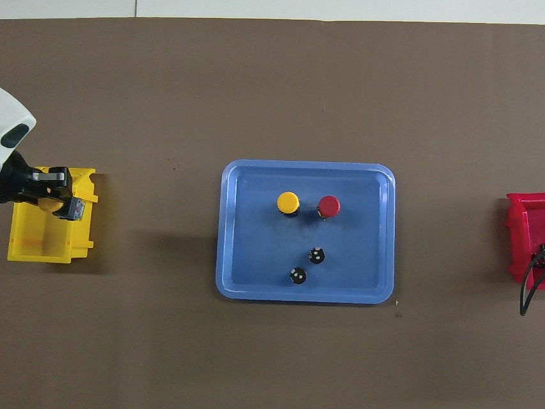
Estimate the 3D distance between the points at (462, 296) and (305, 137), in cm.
43.7
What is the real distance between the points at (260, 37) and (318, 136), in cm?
23.6
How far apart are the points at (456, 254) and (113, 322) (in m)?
0.67
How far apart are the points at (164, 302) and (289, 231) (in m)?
0.28
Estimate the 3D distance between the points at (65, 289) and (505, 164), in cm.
89.6
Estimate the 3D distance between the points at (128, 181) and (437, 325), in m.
0.66
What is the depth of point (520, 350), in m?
0.82
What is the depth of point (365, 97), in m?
0.88
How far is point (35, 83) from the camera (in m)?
0.88
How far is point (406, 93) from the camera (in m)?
0.88
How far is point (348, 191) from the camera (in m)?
0.86
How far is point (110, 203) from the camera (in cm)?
85.1
